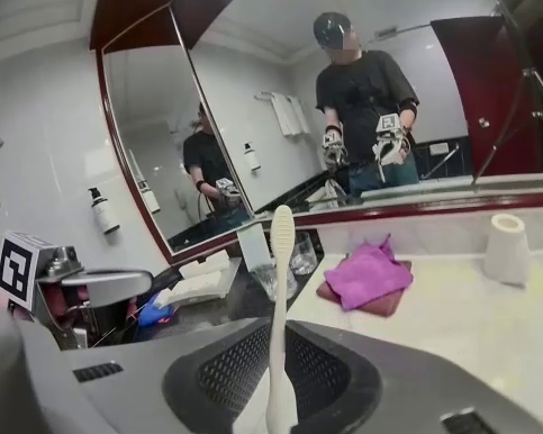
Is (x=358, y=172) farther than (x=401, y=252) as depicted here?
Yes

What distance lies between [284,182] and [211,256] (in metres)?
0.85

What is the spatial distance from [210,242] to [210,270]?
10.6 cm

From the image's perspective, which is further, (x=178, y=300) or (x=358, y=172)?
(x=358, y=172)

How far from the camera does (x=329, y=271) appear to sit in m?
0.35

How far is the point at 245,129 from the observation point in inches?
40.53

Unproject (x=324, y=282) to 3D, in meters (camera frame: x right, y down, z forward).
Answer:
(0.113, 0.140, 0.336)

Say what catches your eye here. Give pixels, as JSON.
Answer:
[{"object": "slim cream plastic toothbrush", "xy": [278, 310]}]

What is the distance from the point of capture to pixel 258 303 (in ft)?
1.26

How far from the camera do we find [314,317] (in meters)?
0.28

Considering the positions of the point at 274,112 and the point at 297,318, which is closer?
the point at 297,318

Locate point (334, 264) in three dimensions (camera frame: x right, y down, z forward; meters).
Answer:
(0.161, 0.121, 0.405)

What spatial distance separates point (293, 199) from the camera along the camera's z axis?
1330 millimetres

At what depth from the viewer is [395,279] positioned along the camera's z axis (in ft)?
0.82

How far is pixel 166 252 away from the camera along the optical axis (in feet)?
2.00

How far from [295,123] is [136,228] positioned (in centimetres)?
137.1

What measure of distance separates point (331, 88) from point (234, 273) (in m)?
1.01

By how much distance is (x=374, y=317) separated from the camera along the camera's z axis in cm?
22.6
